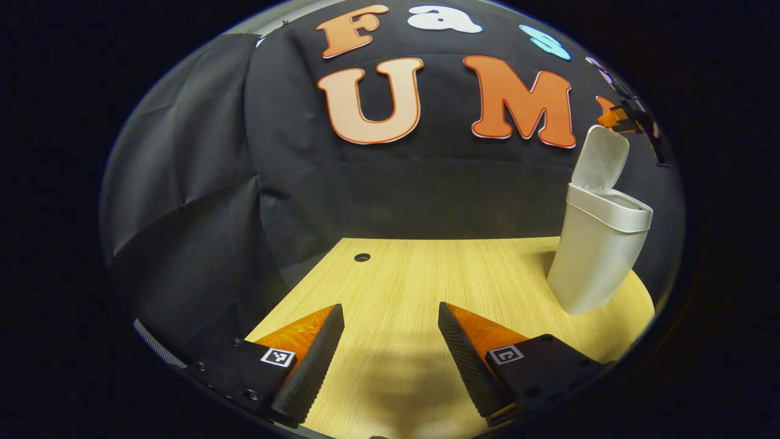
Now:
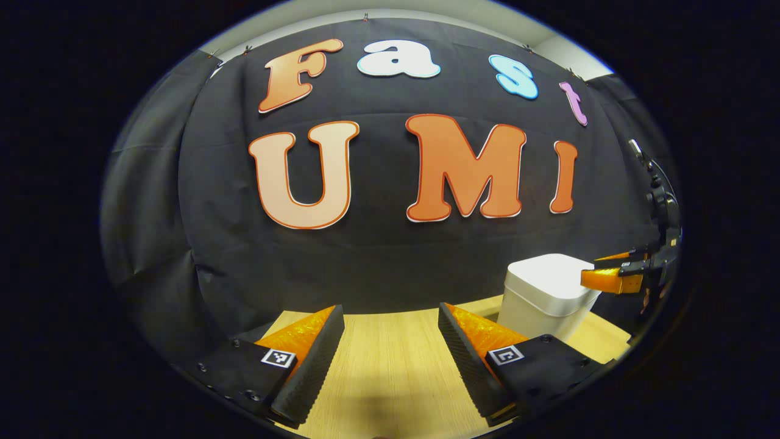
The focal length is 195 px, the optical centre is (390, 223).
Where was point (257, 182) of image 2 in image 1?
[328, 108]
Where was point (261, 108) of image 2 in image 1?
[325, 55]
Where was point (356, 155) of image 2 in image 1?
[422, 82]
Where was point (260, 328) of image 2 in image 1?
[313, 259]
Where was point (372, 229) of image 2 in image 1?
[441, 145]
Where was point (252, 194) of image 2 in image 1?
[321, 122]
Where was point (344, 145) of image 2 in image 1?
[411, 74]
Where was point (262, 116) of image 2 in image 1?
[326, 60]
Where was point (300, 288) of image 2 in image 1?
[366, 207]
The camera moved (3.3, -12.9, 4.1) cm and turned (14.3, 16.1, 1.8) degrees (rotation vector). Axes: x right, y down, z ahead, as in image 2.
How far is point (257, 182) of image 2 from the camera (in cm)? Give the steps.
Match in image 1: (328, 108)
Lens distortion: too large to triangulate
Depth by eye ≈ 43.2 cm
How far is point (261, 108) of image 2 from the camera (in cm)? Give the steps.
Match in image 1: (325, 55)
Lens distortion: too large to triangulate
Depth by eye ≈ 37.3 cm
